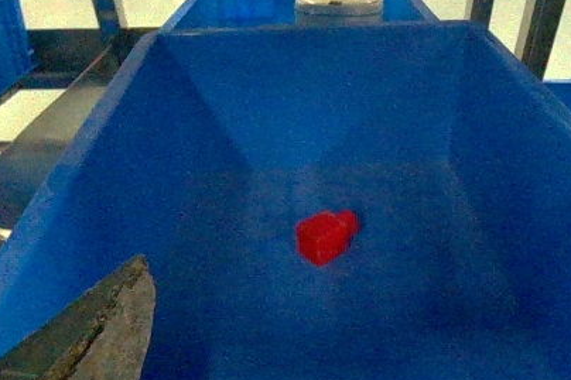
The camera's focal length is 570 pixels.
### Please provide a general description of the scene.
The camera looks down into a deep blue bin that holds a single small red object on its floor. A worn, greyish gripper finger enters from the lower left, while dark frame-like structures and part of another blue container are visible in the background.

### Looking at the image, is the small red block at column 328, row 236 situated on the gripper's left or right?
Left

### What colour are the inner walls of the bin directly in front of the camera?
Blue.

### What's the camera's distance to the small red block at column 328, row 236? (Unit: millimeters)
Approx. 519 millimeters

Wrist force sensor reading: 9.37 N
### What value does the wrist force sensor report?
9.37 N

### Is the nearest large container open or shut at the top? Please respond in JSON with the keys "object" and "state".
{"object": "nearest large container", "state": "open"}

